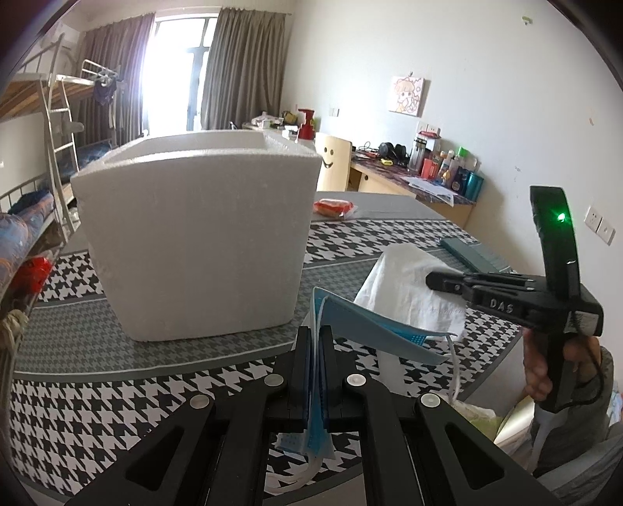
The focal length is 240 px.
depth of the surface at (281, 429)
0.062 meters.
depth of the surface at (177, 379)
0.163 meters.
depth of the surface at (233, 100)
2.721 meters.
